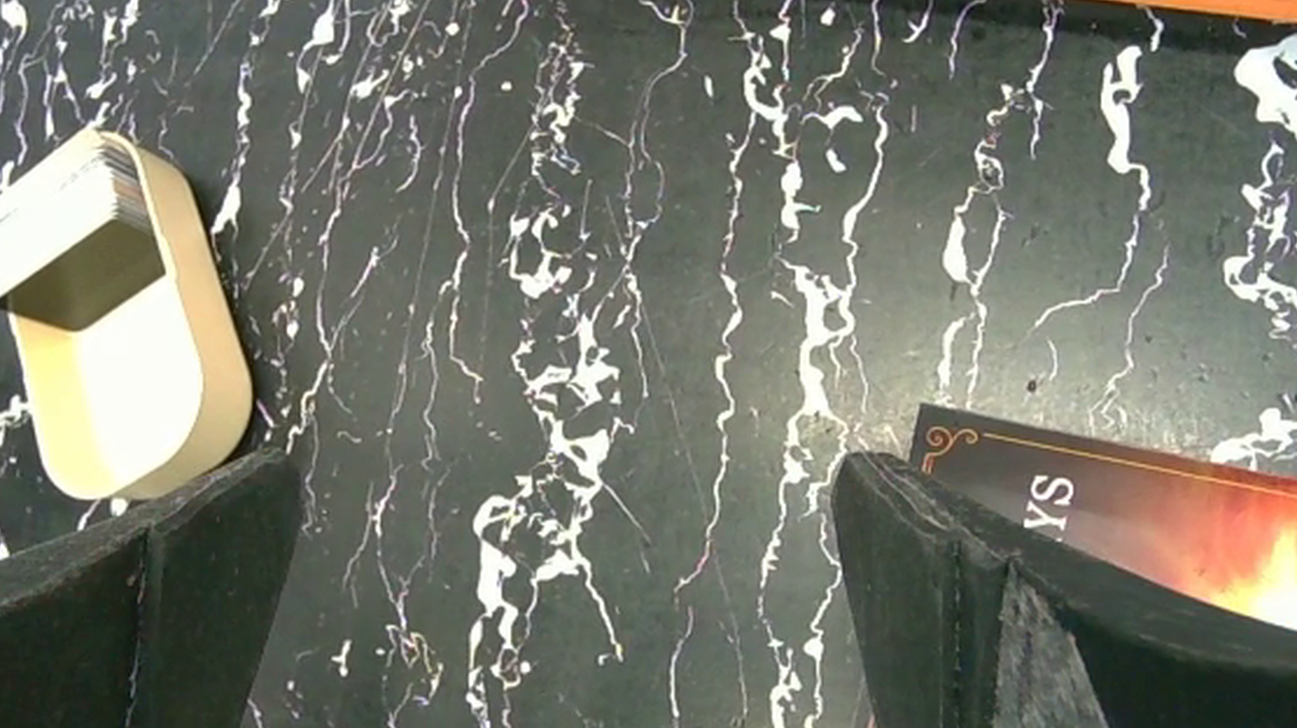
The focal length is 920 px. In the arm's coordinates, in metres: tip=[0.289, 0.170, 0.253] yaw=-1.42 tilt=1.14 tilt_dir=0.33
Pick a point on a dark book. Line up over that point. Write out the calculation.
Dark book: at (1263, 547)
Where the gripper would land: (796, 531)
Error right in the image: about 0.156 m
Error up in the image: about -0.010 m
Image right, in the arm's axes = (cos(yaw), sin(yaw)) = (cos(-1.42), sin(-1.42)) = (0.150, -0.989)
Image up, in the arm's axes = (-sin(yaw), cos(yaw)) = (0.989, 0.150)
Move = error right * image right + error up * image up = 0.156 * (0.150, -0.989) + (-0.010) * (0.989, 0.150) = (0.014, -0.156) m
Target = tip + move = (0.289, 0.170) + (0.014, -0.156) = (0.303, 0.014) m
Length of the move = sqrt(0.014^2 + (-0.156)^2) = 0.157 m
Lined up before the move (within 0.02 m)? 0.157 >= 0.02, so no
